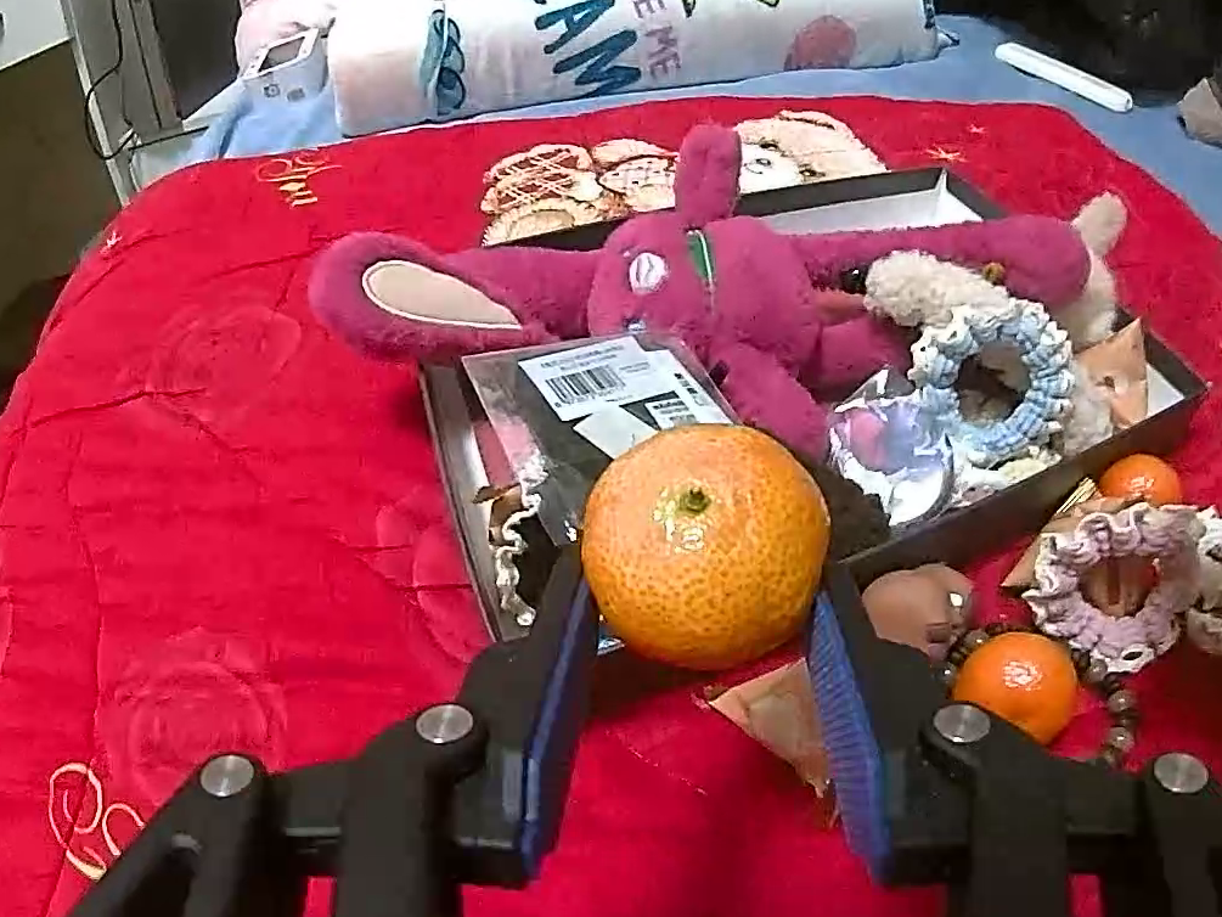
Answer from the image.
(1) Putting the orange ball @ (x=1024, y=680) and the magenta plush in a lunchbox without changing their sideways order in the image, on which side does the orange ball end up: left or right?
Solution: Right.
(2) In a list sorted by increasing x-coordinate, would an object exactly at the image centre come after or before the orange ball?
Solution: Before.
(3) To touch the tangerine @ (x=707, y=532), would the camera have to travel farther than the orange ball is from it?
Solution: No.
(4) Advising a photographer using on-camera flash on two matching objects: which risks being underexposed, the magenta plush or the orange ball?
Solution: The magenta plush.
